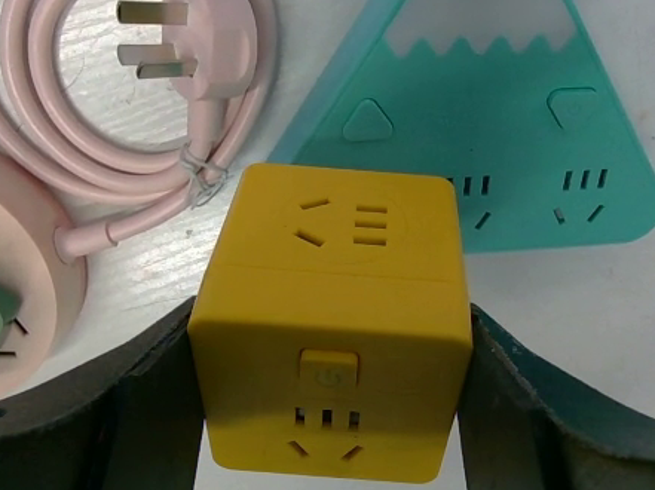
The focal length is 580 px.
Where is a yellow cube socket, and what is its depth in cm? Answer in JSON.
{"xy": [328, 325], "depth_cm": 11.6}
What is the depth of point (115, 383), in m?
0.088
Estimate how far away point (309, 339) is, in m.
0.118
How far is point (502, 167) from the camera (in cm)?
19.5
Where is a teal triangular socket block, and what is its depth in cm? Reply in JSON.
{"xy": [468, 77], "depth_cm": 17.6}
